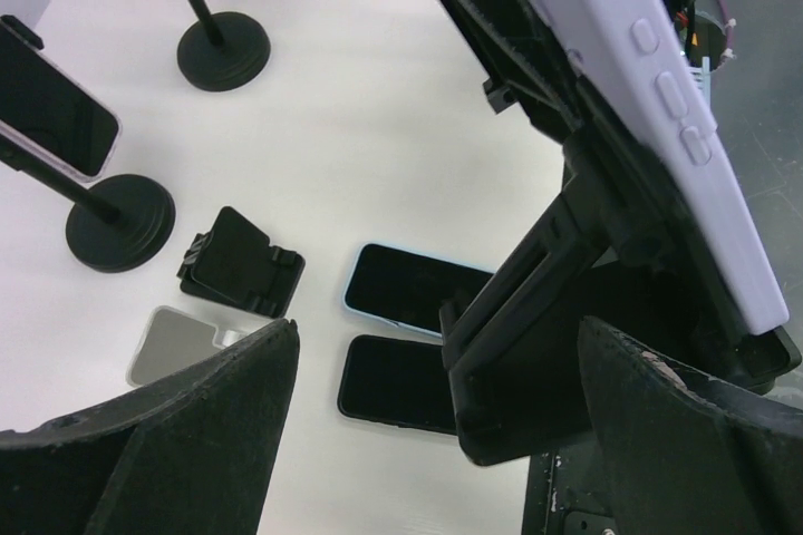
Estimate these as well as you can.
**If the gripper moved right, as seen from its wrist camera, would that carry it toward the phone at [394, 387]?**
No.

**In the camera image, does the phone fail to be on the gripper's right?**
Yes.

